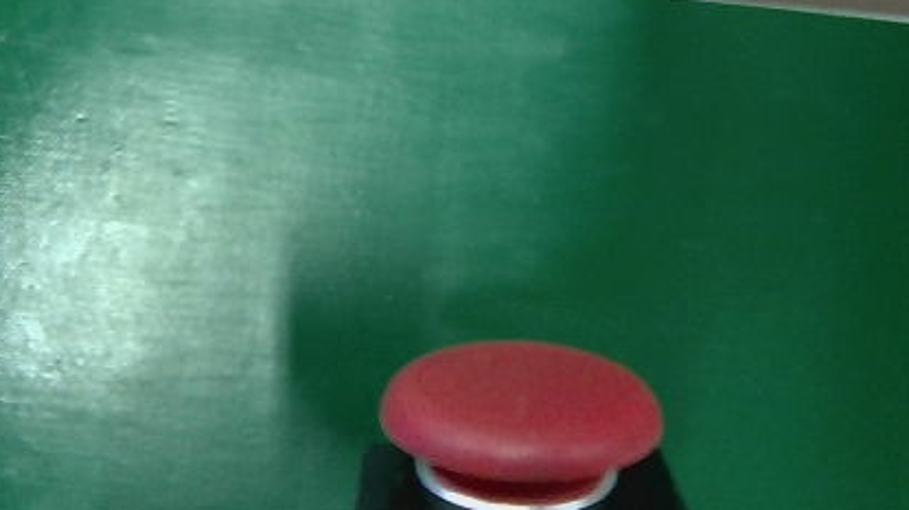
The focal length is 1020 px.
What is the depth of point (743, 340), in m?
0.18
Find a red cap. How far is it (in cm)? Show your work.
Position in the image: (518, 421)
Edge pixels: (382, 420), (660, 420)
Size in pixels = 660 − 382 = 278 px
True size ≈ 4.0 cm
Distance from the camera = focal length × true size / size in pixels = 1020 × 4.0 / 278 = 14.7 cm
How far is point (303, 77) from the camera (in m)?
0.17
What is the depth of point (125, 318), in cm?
17.7
